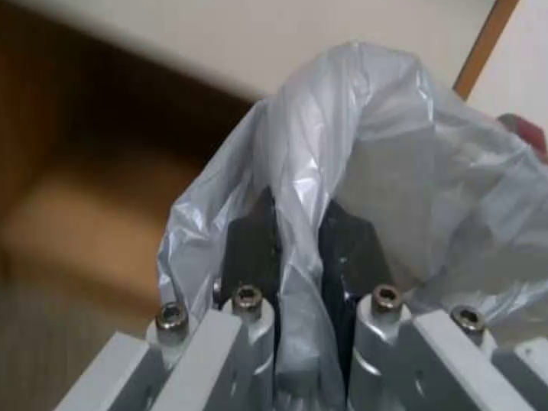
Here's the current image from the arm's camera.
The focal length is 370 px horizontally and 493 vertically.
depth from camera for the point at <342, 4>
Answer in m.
0.242 metres
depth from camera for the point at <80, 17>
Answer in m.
0.264 metres
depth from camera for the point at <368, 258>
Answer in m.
0.109 metres
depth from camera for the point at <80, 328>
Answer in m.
0.429 metres
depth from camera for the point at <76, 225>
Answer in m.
0.425 metres
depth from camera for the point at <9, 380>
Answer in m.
0.380 metres
